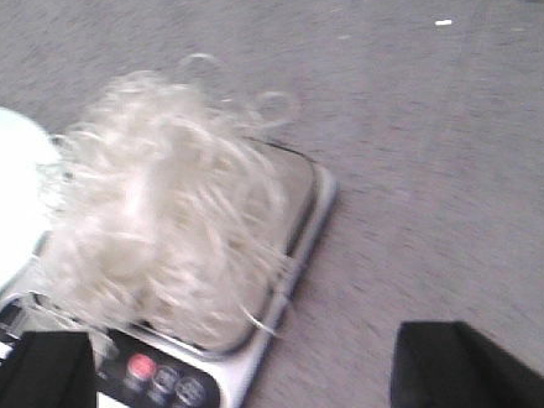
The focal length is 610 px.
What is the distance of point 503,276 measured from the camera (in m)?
0.377

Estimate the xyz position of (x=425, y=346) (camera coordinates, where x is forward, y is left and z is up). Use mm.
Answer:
(102, -25, -23)

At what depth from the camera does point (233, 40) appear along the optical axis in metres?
0.510

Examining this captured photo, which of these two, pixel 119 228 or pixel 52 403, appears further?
pixel 119 228

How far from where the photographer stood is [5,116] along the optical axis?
43.1cm

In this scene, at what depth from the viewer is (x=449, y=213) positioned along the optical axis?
1.327 ft

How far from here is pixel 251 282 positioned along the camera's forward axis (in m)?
0.333

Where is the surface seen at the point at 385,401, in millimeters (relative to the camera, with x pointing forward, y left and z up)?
(331, -60, -105)

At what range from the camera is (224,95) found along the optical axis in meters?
0.470

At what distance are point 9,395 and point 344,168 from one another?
0.355 meters

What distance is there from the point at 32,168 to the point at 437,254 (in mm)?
277

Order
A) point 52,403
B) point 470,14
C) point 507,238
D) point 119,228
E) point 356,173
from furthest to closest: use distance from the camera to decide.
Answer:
point 470,14
point 356,173
point 507,238
point 119,228
point 52,403

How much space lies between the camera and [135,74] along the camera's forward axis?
0.485 m

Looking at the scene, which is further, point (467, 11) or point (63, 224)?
point (467, 11)

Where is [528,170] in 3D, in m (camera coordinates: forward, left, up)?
(0.426, -0.172, 0.023)

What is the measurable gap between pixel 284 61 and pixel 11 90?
0.721 feet

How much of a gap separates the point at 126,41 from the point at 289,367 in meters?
0.314

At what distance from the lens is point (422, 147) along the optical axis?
0.438 m

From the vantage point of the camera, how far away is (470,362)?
0.318 feet

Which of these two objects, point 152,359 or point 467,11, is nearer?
point 152,359

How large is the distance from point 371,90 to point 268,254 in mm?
190

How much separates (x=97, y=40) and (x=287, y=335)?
1.018 feet

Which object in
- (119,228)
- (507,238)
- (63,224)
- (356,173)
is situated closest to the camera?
(119,228)
